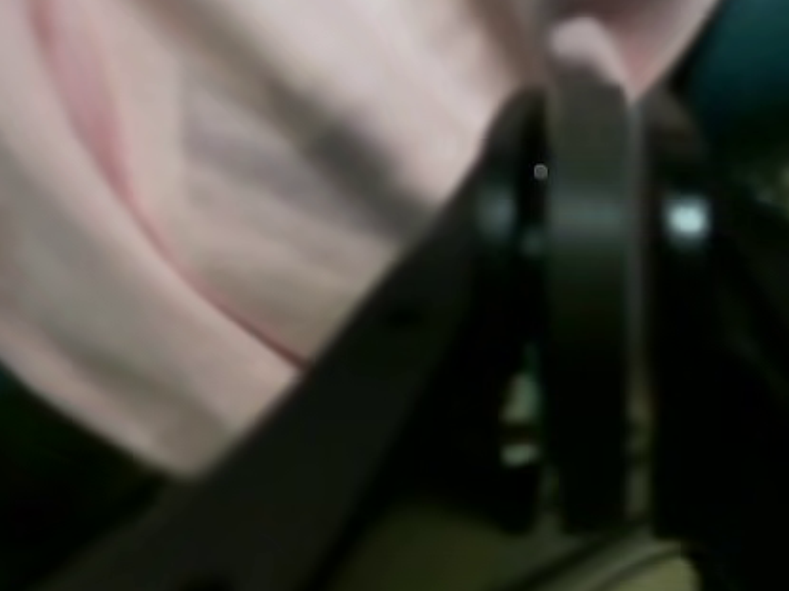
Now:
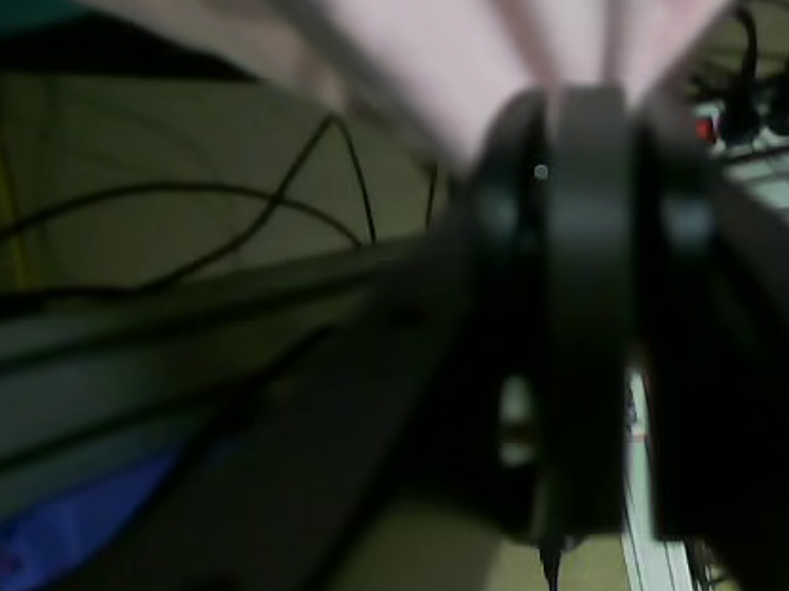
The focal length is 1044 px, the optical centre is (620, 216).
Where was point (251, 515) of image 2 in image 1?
on the gripper
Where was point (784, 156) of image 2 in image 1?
out of view
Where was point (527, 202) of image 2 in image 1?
on the gripper
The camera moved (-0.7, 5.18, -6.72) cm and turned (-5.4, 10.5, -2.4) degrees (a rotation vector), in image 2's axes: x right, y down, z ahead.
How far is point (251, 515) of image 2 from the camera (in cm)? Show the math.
In image 1: it moves with the camera, so can't triangulate
Depth ≈ 6.3 cm
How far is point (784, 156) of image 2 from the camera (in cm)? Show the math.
In image 1: out of view, so can't triangulate
Depth ≈ 85.4 cm
